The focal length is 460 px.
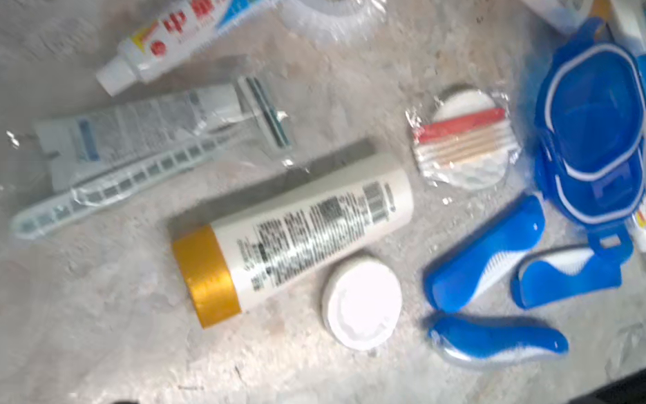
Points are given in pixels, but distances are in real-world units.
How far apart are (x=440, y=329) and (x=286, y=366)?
0.296 ft

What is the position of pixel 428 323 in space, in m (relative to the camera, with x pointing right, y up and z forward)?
(0.064, -0.067, 0.283)

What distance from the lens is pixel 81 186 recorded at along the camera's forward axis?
211 mm

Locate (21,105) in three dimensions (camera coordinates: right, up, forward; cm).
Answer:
(-12.7, 3.9, 20.2)

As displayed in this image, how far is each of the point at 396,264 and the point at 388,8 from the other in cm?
13.9

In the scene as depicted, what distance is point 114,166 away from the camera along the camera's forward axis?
215mm

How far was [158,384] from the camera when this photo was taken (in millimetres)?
234

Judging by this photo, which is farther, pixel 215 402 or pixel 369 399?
pixel 369 399

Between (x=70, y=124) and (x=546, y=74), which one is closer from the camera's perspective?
(x=70, y=124)

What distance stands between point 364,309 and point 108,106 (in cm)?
16.2

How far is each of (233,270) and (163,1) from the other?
123 mm

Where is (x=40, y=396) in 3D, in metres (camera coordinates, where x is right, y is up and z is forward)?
(-0.121, -0.077, 0.217)

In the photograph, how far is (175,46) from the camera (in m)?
0.211

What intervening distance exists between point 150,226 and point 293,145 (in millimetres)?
78

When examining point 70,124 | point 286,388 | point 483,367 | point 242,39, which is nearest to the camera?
point 70,124

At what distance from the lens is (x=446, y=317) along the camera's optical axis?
0.929ft

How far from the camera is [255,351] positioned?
0.249m

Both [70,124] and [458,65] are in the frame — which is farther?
[458,65]

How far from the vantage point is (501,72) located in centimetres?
28.7

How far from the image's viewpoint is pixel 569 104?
0.281 m

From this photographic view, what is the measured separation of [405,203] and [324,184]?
4.6 centimetres

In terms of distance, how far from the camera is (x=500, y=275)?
29.4 cm

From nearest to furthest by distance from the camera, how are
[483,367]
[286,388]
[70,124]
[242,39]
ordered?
[70,124] < [242,39] < [286,388] < [483,367]
